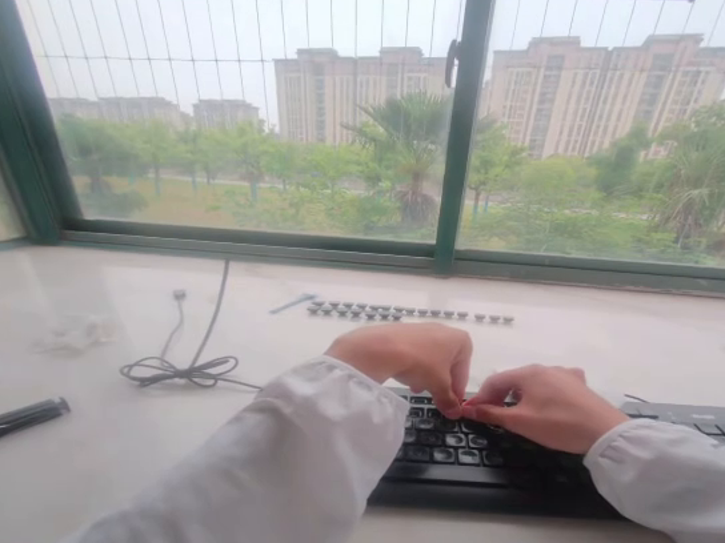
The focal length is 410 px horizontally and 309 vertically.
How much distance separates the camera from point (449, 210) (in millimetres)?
800

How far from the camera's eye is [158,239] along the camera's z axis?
1.047 metres

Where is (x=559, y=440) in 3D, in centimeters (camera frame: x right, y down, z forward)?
(13.5, 15.3, 25.2)

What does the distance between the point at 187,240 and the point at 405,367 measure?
34.94 inches

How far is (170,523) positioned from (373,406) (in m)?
0.116

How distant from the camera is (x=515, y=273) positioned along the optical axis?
85.2cm

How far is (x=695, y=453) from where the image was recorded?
0.199m

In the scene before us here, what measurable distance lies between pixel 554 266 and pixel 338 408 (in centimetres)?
75.8

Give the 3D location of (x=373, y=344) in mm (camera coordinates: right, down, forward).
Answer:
(8, 63, 264)

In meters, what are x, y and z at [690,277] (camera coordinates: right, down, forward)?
(0.675, 0.012, 0.775)

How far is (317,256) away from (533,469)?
0.760m

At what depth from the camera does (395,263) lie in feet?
3.016

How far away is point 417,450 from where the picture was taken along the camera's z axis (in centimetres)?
29.3

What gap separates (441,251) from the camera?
839mm

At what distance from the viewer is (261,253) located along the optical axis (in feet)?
3.221

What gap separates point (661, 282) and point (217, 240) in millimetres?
985

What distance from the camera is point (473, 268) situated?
86.6cm

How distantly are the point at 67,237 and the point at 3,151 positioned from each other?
0.805 feet
